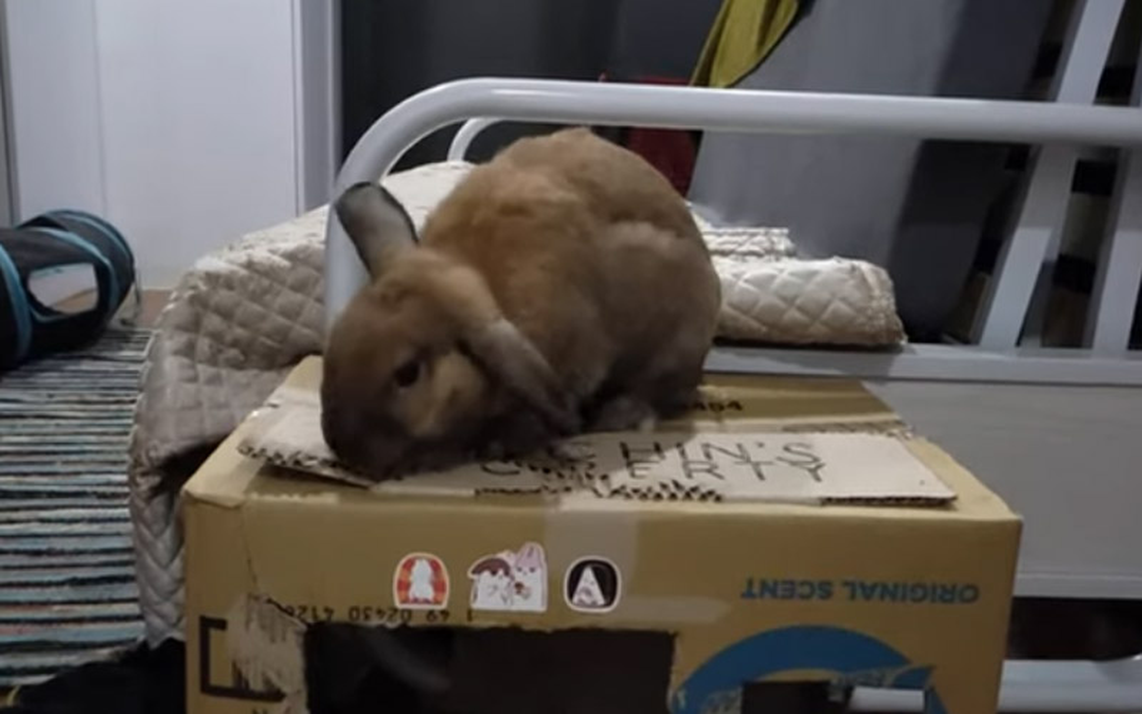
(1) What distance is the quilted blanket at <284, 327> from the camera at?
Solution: 1.47 meters
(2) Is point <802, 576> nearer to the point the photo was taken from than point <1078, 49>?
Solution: yes
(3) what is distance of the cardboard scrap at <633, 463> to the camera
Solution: 1.20 meters
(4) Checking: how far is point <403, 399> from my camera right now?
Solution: 1.15 meters
